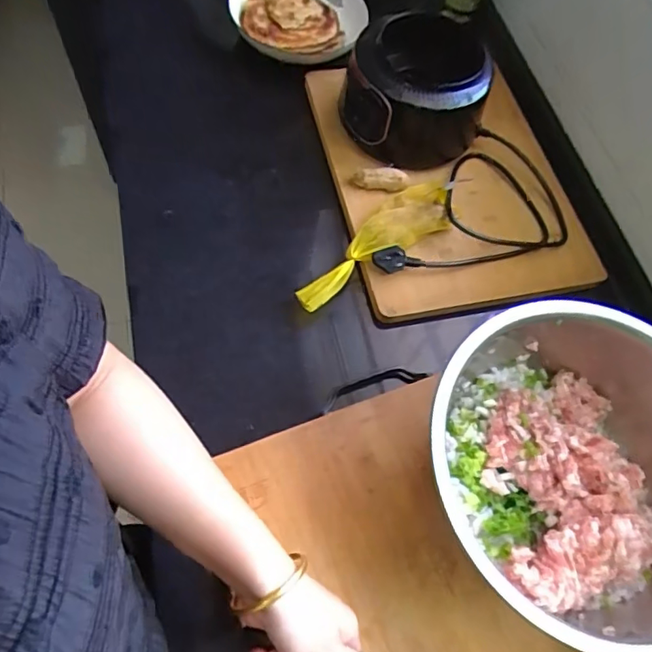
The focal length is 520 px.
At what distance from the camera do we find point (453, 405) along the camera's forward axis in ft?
1.699

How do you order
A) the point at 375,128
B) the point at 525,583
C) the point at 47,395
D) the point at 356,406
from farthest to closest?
the point at 375,128 → the point at 356,406 → the point at 525,583 → the point at 47,395

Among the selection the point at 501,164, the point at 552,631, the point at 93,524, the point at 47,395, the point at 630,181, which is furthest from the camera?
the point at 630,181

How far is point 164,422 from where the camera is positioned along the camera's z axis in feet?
1.216

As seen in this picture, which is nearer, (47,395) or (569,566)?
(47,395)

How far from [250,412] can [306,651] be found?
239 millimetres

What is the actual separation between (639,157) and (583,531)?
0.664 metres

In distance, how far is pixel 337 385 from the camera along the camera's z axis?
549 mm

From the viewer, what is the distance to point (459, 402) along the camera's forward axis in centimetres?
51.5

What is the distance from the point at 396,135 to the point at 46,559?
0.590m

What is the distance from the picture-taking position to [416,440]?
512 millimetres

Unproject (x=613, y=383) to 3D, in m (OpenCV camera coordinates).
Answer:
(0.373, 0.075, 0.681)

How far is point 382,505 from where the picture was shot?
1.596 feet

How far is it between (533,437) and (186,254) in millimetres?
426

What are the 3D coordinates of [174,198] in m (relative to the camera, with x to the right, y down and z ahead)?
(-0.197, -0.166, 0.684)

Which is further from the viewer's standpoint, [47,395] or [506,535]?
[506,535]

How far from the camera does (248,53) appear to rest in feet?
2.471

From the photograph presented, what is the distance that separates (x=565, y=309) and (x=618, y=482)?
156mm

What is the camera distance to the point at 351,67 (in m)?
0.692

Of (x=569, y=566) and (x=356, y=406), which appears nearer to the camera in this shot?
(x=569, y=566)

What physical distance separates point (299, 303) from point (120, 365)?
0.240 metres

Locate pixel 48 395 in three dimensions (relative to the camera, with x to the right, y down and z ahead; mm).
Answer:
(-135, 34, 253)

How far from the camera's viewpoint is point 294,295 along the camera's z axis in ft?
1.929
